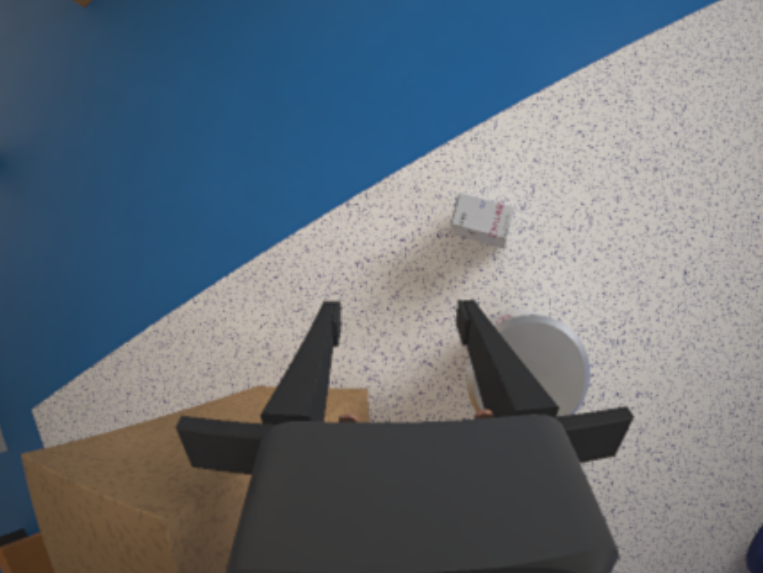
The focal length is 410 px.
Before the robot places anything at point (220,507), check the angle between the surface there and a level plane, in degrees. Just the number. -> 90
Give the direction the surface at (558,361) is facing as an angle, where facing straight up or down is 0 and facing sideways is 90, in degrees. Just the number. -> 0
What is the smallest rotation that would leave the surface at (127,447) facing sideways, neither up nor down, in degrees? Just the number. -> 0
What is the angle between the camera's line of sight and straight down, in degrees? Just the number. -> 15
